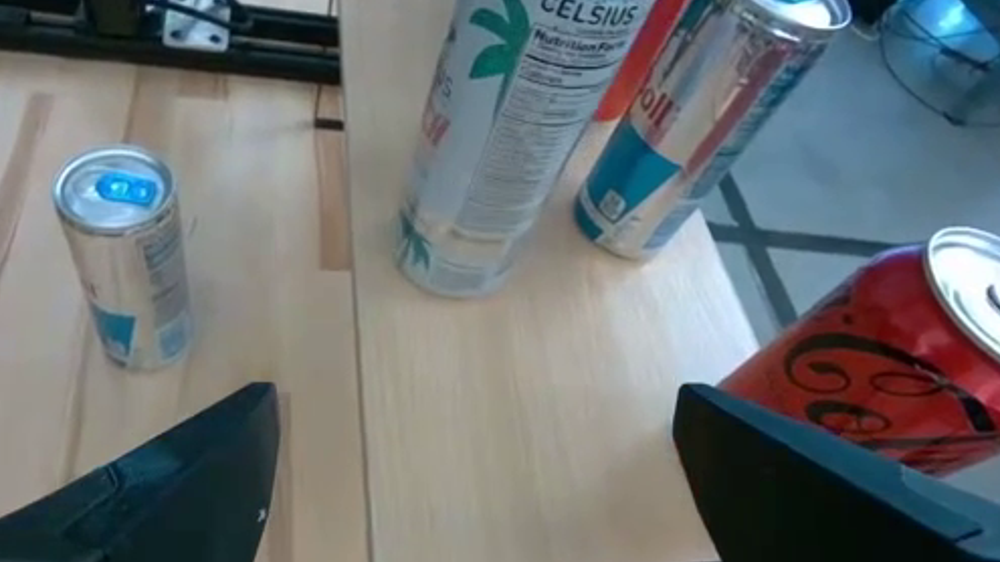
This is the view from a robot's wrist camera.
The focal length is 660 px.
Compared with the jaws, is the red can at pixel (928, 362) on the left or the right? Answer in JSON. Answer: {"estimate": "right"}
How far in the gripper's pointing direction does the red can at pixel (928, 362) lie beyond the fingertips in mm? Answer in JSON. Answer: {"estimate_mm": 65}
